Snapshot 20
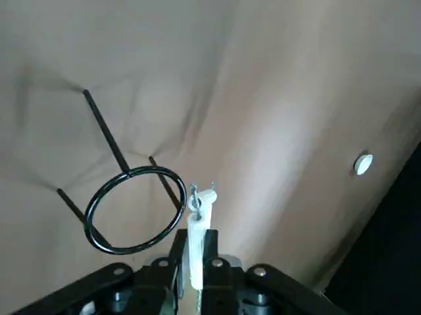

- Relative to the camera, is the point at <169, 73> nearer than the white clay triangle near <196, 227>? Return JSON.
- {"answer": false}
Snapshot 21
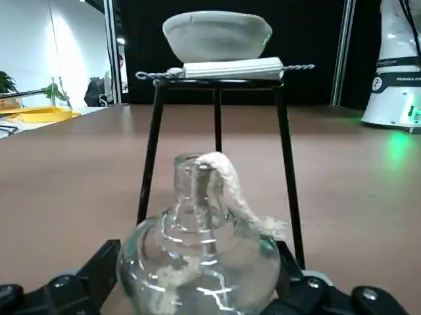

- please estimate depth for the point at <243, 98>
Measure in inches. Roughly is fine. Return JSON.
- {"answer_in": 54}
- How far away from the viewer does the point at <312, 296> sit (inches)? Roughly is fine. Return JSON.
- {"answer_in": 3}
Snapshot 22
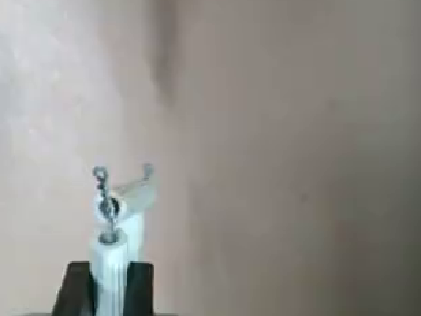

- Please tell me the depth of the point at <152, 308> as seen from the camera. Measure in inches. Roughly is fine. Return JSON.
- {"answer_in": 5}
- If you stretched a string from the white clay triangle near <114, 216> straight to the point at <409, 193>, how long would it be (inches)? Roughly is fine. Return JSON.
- {"answer_in": 8}
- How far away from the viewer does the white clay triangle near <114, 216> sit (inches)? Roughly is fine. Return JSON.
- {"answer_in": 6}
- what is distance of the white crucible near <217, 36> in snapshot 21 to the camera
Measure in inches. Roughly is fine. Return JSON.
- {"answer_in": 5}
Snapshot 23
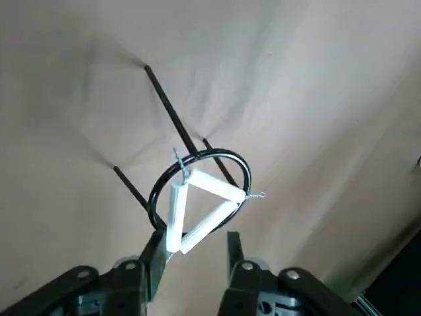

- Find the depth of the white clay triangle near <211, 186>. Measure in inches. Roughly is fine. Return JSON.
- {"answer_in": 7}
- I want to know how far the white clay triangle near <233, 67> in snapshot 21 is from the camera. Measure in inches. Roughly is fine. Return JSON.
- {"answer_in": 5}
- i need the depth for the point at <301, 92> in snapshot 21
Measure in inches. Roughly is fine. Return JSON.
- {"answer_in": 52}
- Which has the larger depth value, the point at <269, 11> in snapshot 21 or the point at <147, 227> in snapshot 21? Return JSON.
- {"answer": "point at <269, 11> in snapshot 21"}
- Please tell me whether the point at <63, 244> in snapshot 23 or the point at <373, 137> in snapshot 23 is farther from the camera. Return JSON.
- {"answer": "point at <373, 137> in snapshot 23"}
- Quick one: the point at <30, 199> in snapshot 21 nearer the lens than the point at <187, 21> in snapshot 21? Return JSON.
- {"answer": false}
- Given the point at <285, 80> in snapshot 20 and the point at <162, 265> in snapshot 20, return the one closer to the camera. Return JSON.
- {"answer": "point at <162, 265> in snapshot 20"}
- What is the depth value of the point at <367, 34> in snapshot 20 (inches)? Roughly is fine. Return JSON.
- {"answer_in": 19}
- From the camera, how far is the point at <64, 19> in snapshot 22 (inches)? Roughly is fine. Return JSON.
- {"answer_in": 9}
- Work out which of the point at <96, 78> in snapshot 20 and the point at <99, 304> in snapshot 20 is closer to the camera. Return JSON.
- {"answer": "point at <99, 304> in snapshot 20"}
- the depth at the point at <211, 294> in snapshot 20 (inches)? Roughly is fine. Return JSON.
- {"answer_in": 3}
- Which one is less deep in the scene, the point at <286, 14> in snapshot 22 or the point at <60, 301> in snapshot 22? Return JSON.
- {"answer": "point at <60, 301> in snapshot 22"}
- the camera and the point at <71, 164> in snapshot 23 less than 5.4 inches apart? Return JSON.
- {"answer": false}
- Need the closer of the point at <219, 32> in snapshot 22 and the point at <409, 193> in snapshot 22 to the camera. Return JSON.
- {"answer": "point at <219, 32> in snapshot 22"}
